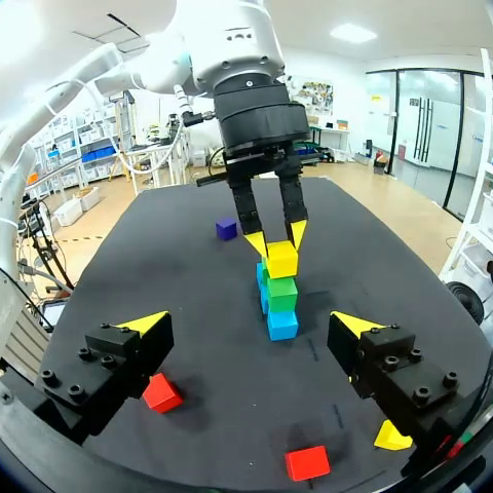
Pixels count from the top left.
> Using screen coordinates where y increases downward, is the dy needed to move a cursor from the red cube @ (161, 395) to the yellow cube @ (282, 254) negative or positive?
negative
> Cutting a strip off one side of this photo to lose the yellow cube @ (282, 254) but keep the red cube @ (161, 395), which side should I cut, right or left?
right
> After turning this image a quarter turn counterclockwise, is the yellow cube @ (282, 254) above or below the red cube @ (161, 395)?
above
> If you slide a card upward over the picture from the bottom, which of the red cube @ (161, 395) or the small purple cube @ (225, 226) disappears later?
the small purple cube
